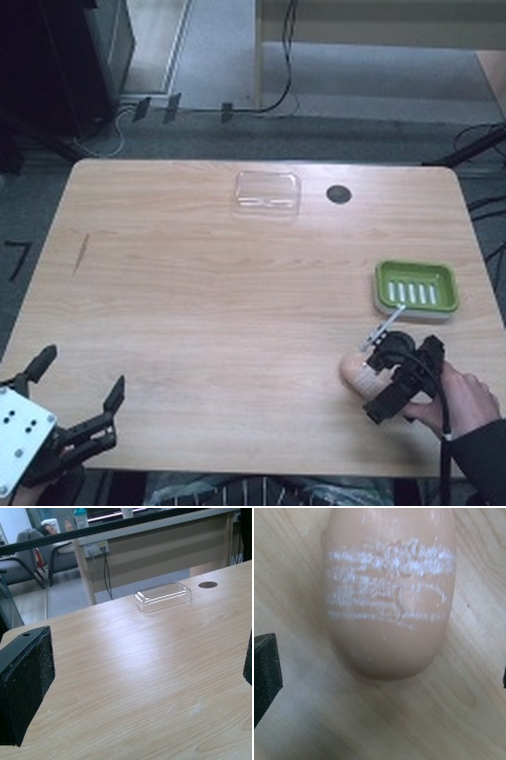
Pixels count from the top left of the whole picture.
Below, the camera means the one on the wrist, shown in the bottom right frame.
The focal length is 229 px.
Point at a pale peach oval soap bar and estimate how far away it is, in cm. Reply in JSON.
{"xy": [392, 593], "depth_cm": 9.1}
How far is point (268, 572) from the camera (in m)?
0.114
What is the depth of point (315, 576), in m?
0.115
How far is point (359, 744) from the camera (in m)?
0.132
